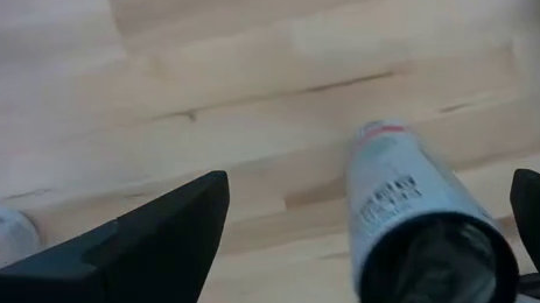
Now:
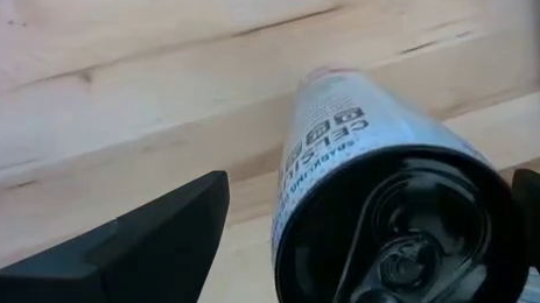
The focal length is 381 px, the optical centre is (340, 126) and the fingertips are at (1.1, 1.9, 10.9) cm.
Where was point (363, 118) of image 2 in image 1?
[415, 188]
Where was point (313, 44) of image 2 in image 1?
[369, 101]
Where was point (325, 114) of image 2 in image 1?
[386, 175]
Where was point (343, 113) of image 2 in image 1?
[401, 180]
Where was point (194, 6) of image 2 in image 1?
[278, 67]
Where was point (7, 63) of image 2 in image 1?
[136, 103]
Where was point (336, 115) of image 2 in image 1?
[396, 181]
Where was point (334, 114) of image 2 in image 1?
[394, 179]
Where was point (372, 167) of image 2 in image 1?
[420, 224]
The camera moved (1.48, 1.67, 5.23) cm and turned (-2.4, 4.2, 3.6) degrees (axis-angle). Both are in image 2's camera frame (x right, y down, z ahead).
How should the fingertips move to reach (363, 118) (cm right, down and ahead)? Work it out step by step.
In image 1: (415, 188)
Lens distortion: small
Without the rotation = (415, 188) rotated by (2.4, -4.2, -3.6) degrees = (389, 167)
Shift in y = 167 - 118 = 49 px
Pixels from centre = 167 - 126 = 41 px
Depth = (focal length * move down - pixels from centre * move ahead) / shift = (381 * 1.67 - 41 * 5.23) / 49 = (636.27 - 214.43) / 49 = 421.84 / 49 = 8.6 cm
Right of the camera = (x - centre x) * depth / focal length = (363 - 340) * 8.6 / 381 = 0.5 cm
Down from the camera = (y - centre y) * depth / focal length = (118 - 126) * 8.6 / 381 = -0.2 cm
From the fingertips = (right, down, depth) - fingertips = (0.5, -0.2, 8.6) - (1.1, 1.9, 10.9) = (-0.6, -2.1, -2.3) cm
Would closing now pinch that exact spot? no
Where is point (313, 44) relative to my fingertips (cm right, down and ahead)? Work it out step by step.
In image 1: (369, 101)
Lens distortion: small
Without the rotation = (369, 101) rotated by (2.4, -4.2, -3.6) degrees = (339, 84)
Shift in y = 84 - 44 = 40 px
Pixels from centre = 84 - 126 = -42 px
Depth = (focal length * move down - pixels from centre * move ahead) / shift = (381 * 1.67 - (-42) * 5.23) / 40 = (636.27 - (-219.66)) / 40 = 855.93 / 40 = 21.4 cm
Right of the camera = (x - centre x) * depth / focal length = (313 - 340) * 21.4 / 381 = -1.5 cm
Down from the camera = (y - centre y) * depth / focal length = (44 - 126) * 21.4 / 381 = -4.6 cm
From the fingertips = (right, down, depth) - fingertips = (-1.5, -4.6, 21.4) - (1.1, 1.9, 10.9) = (-2.6, -6.5, 10.5) cm
Would closing now pinch that exact spot? no
